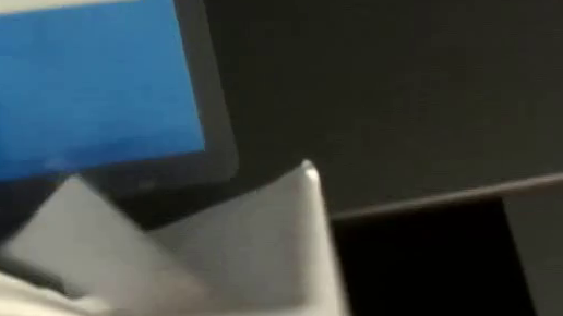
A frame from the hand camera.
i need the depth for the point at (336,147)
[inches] 8 inches.
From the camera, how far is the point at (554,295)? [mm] 221 millimetres.
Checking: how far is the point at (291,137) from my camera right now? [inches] 7 inches.
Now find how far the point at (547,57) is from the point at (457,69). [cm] 2 centimetres.
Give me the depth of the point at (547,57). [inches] 8 inches.
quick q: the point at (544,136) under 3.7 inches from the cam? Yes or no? No.
